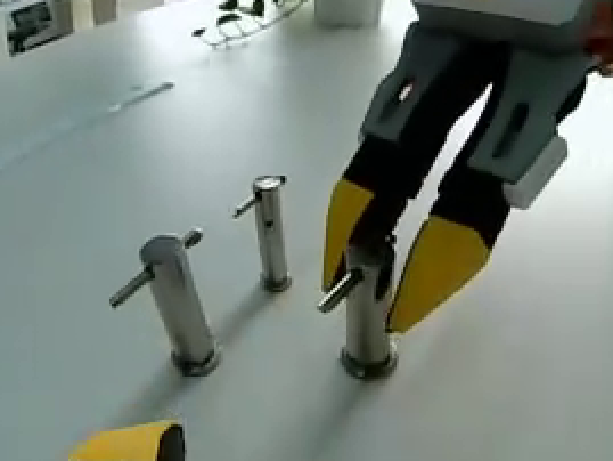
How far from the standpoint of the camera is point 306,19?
35.51 inches

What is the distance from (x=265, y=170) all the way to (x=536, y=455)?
0.28 metres

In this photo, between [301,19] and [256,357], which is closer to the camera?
[256,357]

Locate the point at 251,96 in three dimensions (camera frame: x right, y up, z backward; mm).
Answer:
(-65, 144, -519)

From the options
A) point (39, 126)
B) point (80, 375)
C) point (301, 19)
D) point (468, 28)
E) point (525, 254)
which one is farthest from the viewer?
point (301, 19)

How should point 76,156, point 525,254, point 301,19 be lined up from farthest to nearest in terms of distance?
point 301,19, point 76,156, point 525,254

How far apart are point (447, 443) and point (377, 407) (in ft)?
0.11

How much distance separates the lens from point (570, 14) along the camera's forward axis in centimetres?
14.4

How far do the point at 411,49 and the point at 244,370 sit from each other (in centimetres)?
16.7

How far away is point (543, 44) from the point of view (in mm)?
164

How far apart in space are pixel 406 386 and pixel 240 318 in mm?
93

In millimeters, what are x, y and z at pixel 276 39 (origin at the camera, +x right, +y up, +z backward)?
(-62, 307, -751)

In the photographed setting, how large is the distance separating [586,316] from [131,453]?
234mm

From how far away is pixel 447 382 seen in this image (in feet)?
0.67

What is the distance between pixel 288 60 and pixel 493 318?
50.8cm

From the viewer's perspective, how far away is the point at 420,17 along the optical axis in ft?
0.64

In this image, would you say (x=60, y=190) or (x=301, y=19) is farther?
(x=301, y=19)

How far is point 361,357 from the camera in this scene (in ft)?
0.68

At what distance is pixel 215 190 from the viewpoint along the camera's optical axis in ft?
1.17

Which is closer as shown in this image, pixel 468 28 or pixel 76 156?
pixel 468 28

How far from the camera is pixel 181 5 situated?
45.26 inches

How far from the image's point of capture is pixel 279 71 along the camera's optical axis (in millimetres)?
595

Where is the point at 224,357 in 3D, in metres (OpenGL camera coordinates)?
(-0.042, -0.060, -0.228)
